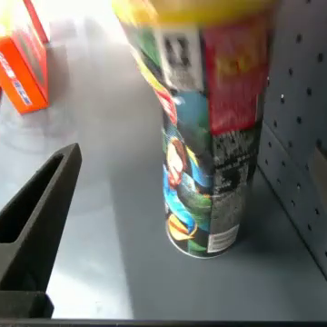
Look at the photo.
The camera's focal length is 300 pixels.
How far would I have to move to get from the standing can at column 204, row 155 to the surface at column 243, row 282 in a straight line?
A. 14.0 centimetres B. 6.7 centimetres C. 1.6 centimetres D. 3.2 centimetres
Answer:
A
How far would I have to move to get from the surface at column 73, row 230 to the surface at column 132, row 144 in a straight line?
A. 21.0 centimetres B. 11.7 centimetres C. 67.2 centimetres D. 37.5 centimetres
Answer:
B
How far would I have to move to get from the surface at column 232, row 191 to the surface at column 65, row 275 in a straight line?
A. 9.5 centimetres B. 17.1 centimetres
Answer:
B
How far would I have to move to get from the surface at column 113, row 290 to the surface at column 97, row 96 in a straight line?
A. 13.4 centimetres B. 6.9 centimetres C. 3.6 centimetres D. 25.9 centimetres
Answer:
D
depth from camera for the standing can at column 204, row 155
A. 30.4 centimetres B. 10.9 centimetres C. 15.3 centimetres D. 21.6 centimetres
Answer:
C
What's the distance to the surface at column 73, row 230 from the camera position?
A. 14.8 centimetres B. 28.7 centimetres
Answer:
B
